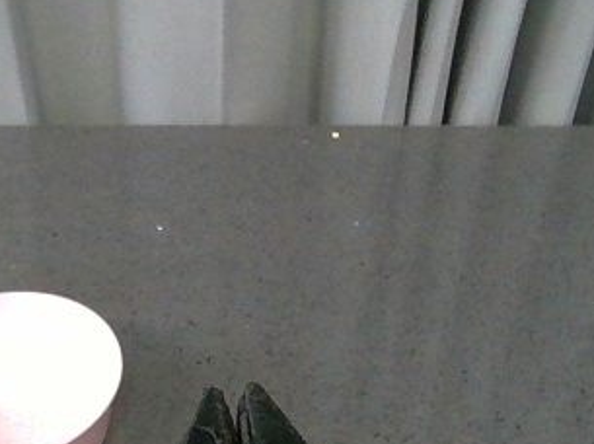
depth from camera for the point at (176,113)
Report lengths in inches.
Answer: 27.4
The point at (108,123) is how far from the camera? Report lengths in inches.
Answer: 28.2
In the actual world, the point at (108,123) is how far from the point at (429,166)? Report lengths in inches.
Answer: 11.5
